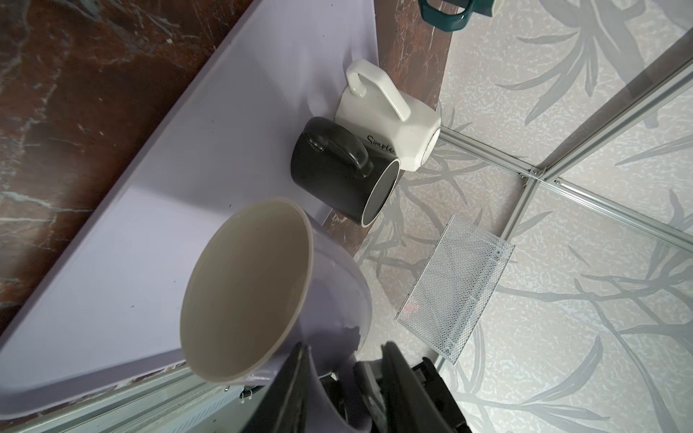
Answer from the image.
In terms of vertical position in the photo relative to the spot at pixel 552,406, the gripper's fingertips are further up.
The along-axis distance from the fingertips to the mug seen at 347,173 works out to 16.6 centimeters.
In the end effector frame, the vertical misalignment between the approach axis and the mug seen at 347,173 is 1.6 centimeters up.
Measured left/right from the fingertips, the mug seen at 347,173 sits 0.5 centimeters to the right.
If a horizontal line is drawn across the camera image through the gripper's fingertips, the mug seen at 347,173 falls above it.
